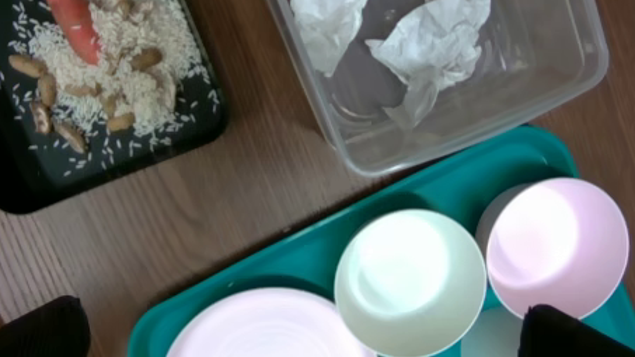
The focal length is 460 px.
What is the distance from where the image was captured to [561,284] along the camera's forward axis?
40.2cm

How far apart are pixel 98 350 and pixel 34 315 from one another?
13.86 inches

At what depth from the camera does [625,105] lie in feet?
1.351

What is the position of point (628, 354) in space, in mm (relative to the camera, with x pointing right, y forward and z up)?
(48, 73, -28)

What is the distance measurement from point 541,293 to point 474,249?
9.7 centimetres

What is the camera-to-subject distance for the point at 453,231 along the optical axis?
364 millimetres

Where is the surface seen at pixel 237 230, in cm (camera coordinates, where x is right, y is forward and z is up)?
(-6.7, 38.3, -4.3)

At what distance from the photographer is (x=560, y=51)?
0.326m

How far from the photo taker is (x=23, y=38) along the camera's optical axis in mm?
335

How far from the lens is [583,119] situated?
1.342 feet

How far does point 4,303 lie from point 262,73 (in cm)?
28.3

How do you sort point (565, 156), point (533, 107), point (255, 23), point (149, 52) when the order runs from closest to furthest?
point (533, 107), point (149, 52), point (255, 23), point (565, 156)

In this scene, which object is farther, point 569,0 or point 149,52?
point 149,52

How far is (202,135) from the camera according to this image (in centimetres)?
36.7

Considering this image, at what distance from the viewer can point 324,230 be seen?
0.388 meters

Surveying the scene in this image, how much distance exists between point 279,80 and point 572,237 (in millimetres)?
288

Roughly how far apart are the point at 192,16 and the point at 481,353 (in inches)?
14.40

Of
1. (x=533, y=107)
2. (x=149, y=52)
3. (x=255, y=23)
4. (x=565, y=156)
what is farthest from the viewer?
(x=565, y=156)

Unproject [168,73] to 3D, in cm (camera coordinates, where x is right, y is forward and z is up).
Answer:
(-11.6, 34.9, 8.2)

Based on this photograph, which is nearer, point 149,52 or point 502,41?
point 149,52

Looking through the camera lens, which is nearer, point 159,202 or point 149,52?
point 149,52

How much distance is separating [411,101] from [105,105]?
0.784ft

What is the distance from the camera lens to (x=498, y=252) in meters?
0.404
